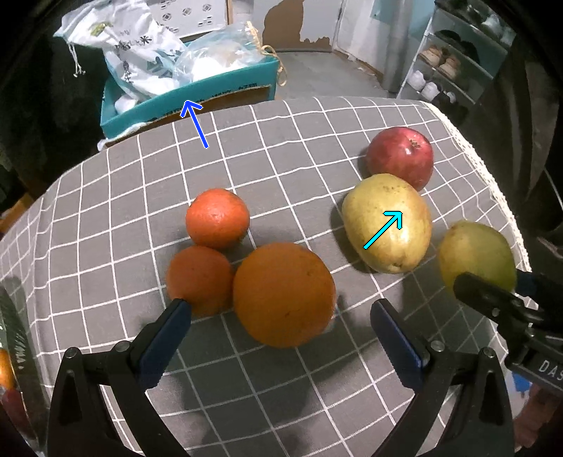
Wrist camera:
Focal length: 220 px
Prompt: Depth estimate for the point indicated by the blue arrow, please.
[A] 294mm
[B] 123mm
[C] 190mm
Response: A

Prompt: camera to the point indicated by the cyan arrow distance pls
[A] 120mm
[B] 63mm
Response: A

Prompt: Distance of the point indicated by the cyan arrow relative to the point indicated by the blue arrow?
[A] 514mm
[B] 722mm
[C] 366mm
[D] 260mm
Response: C

